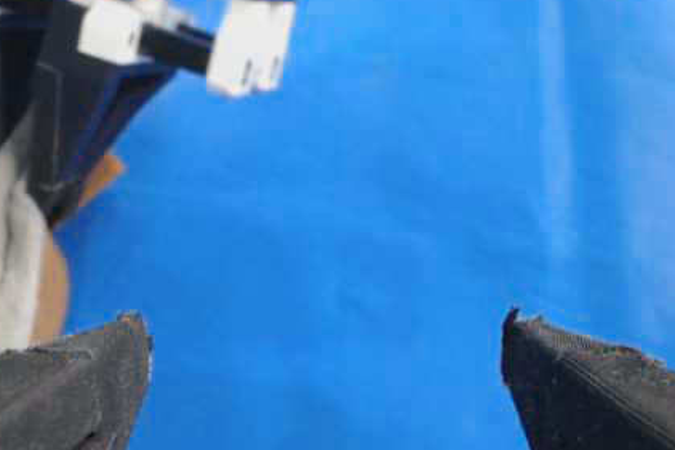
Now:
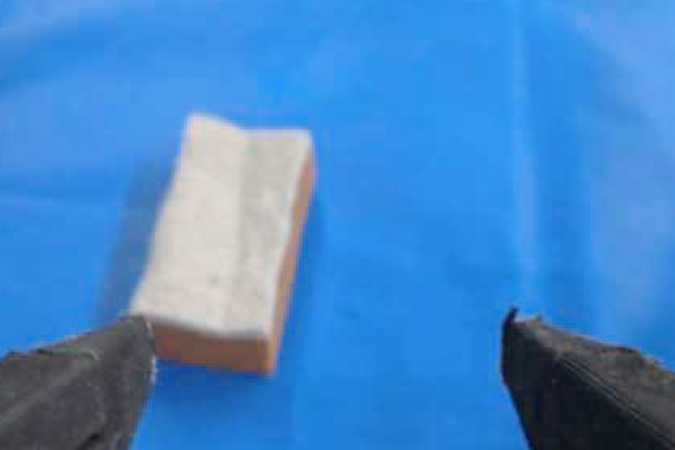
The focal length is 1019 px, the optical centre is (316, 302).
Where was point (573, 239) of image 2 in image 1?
[607, 216]
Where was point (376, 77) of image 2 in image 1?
[391, 20]
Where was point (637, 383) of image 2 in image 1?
on the gripper
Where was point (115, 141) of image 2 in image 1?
hidden
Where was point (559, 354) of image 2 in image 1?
on the gripper
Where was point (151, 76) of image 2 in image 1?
hidden
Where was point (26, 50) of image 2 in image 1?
out of view
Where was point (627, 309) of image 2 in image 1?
[666, 301]
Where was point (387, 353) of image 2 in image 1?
[396, 346]
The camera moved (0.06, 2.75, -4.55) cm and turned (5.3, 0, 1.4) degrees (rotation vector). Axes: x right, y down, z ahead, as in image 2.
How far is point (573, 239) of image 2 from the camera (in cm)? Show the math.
In image 1: (607, 216)
Lens distortion: small
With the camera's turn undone = (607, 216) rotated by (-5.3, 0, -1.4) degrees = (605, 303)
Disparity in y = 303 - 239 = 64 px
Pixels from centre = 303 - 302 = 1 px
Depth = (focal length * move down - pixels from centre * move ahead) / disparity = (1019 * 2.75 - 1 * (-4.55)) / 64 = (2802.25 - (-4.55)) / 64 = 2806.8 / 64 = 43.9 cm
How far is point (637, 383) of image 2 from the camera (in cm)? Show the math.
In image 1: it moves with the camera, so can't triangulate
Depth ~ 12.3 cm
